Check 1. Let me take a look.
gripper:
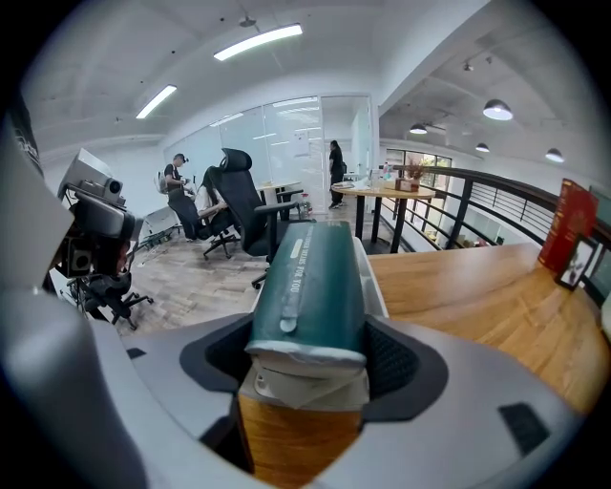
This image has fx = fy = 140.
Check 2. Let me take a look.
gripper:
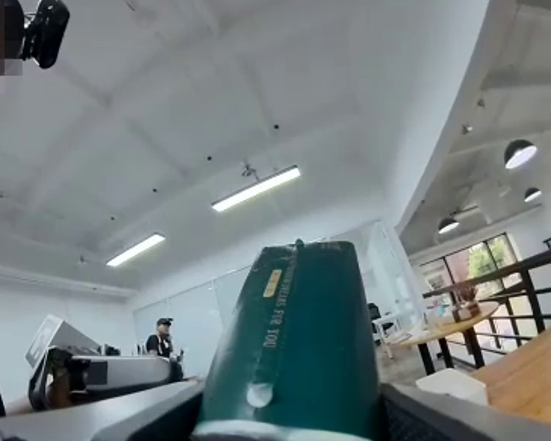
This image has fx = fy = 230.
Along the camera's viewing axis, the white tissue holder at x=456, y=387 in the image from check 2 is 0.44 m out.
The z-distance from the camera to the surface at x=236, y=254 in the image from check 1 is 1.87 m.
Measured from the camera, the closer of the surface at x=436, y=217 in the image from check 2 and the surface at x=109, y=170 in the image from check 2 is the surface at x=109, y=170 in the image from check 2.
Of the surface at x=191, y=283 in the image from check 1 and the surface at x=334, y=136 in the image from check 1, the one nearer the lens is the surface at x=191, y=283 in the image from check 1.
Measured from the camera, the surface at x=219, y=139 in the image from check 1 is 2.50 m away.
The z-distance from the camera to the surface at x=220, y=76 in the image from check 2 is 2.54 m.
